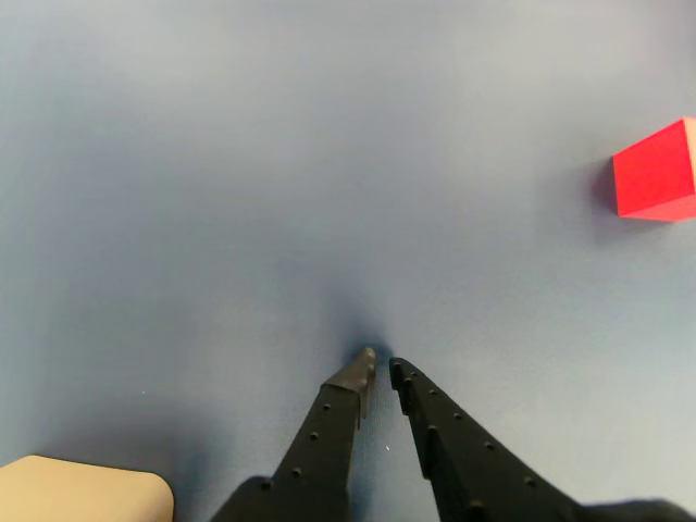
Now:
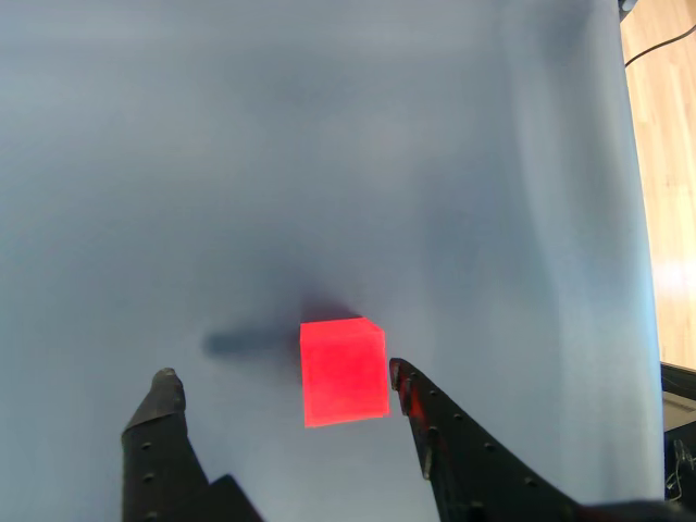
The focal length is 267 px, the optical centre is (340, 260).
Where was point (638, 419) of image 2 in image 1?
out of view
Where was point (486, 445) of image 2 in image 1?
on the gripper
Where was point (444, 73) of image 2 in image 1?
out of view
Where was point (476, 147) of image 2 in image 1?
out of view
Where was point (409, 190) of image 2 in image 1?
out of view
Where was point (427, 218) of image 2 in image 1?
out of view
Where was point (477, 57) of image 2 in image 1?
out of view
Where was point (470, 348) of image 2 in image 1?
out of view
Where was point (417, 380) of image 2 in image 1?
on the gripper
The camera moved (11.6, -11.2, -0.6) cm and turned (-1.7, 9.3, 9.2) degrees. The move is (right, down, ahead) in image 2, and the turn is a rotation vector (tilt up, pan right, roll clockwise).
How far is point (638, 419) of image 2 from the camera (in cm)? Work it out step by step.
Match in image 1: out of view, so can't triangulate
Depth by eye ≈ 18.1 cm
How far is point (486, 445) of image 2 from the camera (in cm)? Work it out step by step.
Match in image 1: it moves with the camera, so can't triangulate
Depth by eye ≈ 7.3 cm
